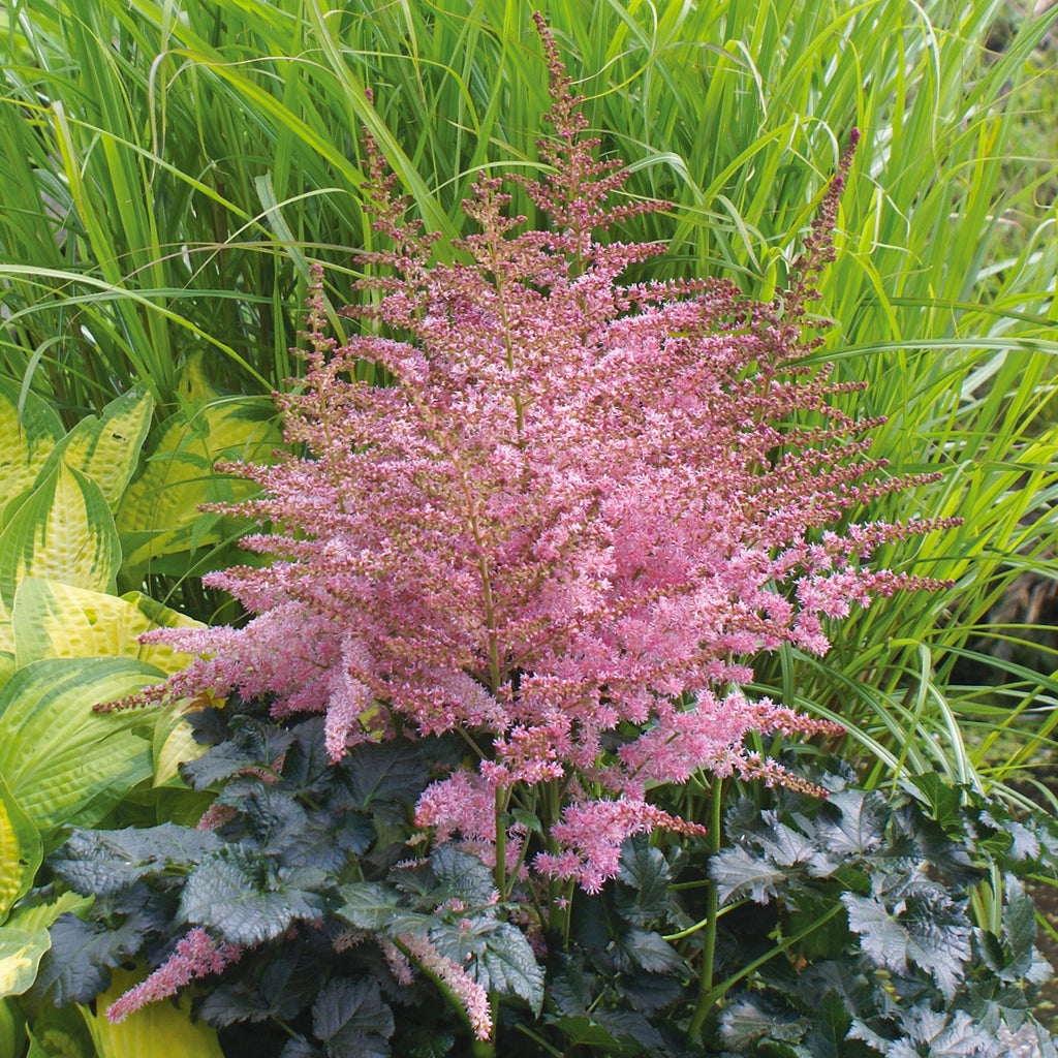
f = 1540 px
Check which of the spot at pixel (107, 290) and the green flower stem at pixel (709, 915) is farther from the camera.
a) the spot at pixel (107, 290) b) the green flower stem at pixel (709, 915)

a

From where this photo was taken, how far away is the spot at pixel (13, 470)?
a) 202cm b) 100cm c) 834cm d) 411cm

b

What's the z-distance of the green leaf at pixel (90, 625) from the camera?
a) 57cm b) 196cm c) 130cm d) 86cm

d

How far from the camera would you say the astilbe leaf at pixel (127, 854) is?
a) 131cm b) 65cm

b

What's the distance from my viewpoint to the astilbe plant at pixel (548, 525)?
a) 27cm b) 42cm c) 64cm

c

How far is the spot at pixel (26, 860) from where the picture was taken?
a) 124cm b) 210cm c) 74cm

c

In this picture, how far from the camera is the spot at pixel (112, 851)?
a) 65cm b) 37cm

a

